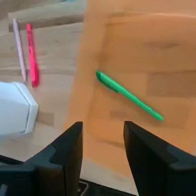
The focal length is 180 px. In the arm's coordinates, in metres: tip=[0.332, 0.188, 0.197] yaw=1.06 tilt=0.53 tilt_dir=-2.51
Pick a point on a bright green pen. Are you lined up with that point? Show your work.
Bright green pen: pixel (129, 96)
Spot straight below the gripper: (155, 93)
Offset right in the image: about -0.042 m
Offset up in the image: about -0.007 m
Image right, in the arm's axes = (cos(yaw), sin(yaw)) = (cos(1.06), sin(1.06)) = (0.489, 0.872)
Image up, in the arm's axes = (-sin(yaw), cos(yaw)) = (-0.872, 0.489)
Move = offset right * image right + offset up * image up = -0.042 * (0.489, 0.872) + (-0.007) * (-0.872, 0.489) = (-0.014, -0.040) m
New position = tip + move = (0.332, 0.188) + (-0.014, -0.040) = (0.318, 0.148) m
Length of the move = sqrt((-0.014)^2 + (-0.040)^2) = 0.042 m
Lined up (within 0.02 m)? 0.042 >= 0.02, so no
